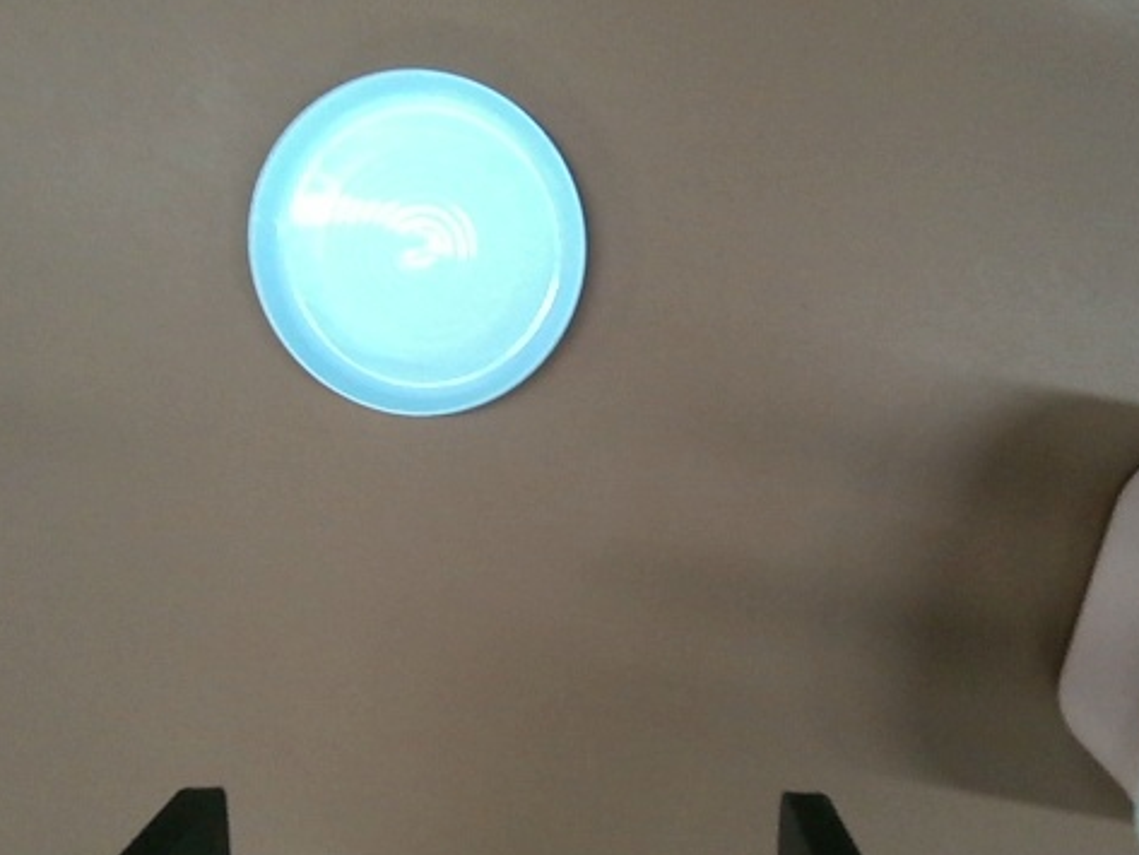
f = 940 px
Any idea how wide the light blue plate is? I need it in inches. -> Around 7.3 in.
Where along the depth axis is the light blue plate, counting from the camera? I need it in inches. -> Around 20.5 in.
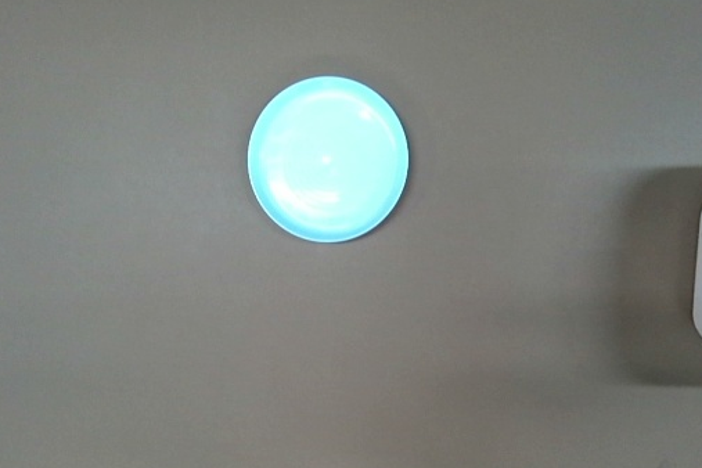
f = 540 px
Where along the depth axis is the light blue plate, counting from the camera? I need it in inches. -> Around 24.5 in.
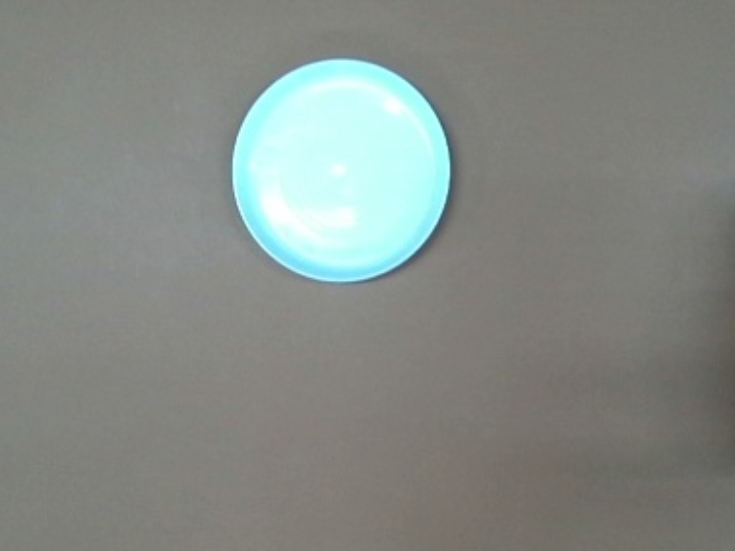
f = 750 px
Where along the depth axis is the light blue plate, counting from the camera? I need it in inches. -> Around 25.4 in.
